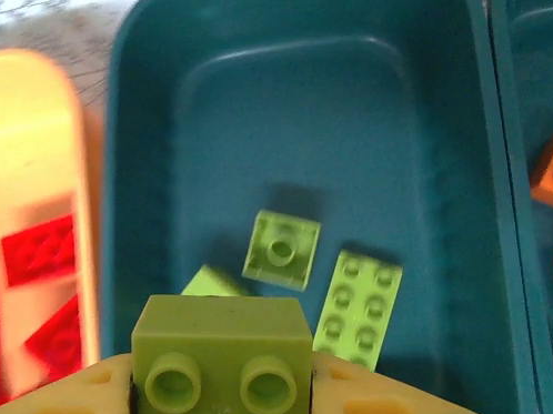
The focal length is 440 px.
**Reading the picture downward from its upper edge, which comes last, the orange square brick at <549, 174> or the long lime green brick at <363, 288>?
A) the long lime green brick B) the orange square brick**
A

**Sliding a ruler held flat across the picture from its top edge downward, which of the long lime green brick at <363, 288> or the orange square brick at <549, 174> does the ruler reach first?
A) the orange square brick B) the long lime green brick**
A

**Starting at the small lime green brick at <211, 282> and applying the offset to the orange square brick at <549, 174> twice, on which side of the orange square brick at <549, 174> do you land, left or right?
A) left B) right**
B

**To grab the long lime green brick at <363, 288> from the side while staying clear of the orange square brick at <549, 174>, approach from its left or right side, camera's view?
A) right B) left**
B

